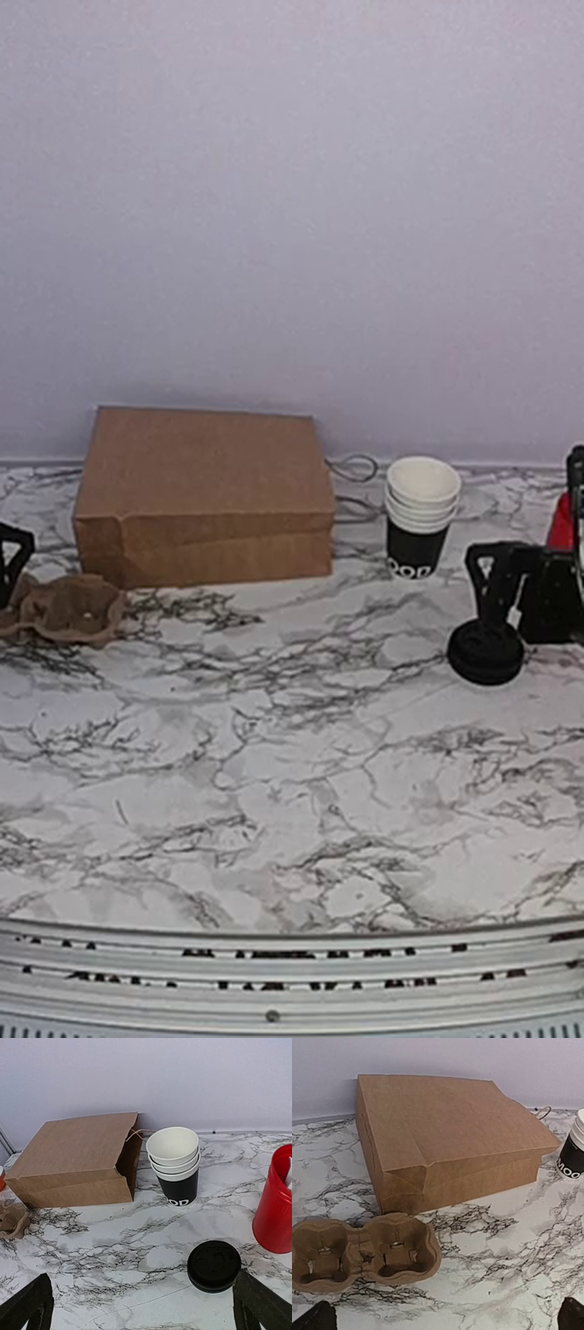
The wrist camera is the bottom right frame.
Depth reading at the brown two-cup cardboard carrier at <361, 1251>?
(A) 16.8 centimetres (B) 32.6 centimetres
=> (B) 32.6 centimetres
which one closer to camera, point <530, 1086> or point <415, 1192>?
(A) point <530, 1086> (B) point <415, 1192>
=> (B) point <415, 1192>
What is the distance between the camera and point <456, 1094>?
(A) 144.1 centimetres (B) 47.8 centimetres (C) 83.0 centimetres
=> (B) 47.8 centimetres
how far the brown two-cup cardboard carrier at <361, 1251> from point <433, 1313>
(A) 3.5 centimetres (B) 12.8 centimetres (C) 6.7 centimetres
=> (B) 12.8 centimetres
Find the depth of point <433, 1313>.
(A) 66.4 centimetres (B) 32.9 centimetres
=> (B) 32.9 centimetres
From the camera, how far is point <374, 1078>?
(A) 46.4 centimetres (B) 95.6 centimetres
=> (A) 46.4 centimetres
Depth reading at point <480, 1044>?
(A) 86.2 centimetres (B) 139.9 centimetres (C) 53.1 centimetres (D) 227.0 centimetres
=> (C) 53.1 centimetres
